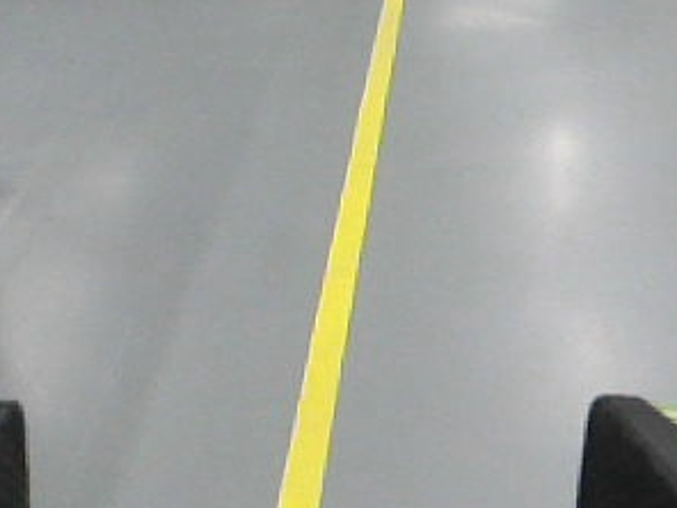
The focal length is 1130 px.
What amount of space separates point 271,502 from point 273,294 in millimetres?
481

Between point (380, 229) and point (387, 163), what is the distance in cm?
27.1

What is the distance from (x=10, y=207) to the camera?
2.11 m

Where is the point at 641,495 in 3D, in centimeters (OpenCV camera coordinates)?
(3.0, 2.4, 11.5)

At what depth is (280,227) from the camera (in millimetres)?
2037

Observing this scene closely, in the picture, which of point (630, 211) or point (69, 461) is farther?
point (630, 211)

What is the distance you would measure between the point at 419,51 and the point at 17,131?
39.53 inches

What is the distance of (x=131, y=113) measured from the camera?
246.9 centimetres

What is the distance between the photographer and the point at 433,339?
1.75 m

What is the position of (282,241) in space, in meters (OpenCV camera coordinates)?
(-0.100, -0.022, 1.998)

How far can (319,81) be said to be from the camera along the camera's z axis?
2.61 metres

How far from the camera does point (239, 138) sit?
2.36m

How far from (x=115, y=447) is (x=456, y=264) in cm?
68.8

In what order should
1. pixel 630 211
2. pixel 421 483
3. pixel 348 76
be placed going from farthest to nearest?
1. pixel 348 76
2. pixel 630 211
3. pixel 421 483

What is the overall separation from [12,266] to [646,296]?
1.05 m

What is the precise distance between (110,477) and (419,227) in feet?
2.57

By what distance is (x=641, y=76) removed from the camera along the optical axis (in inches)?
101.81

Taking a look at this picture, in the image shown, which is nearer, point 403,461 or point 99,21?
point 403,461

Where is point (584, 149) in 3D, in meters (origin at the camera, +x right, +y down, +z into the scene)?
(0.486, -0.207, 2.252)

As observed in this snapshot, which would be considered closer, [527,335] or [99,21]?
[527,335]

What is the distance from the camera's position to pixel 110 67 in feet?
8.80

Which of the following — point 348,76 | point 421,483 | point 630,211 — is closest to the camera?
point 421,483

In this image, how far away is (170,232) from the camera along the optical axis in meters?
2.03
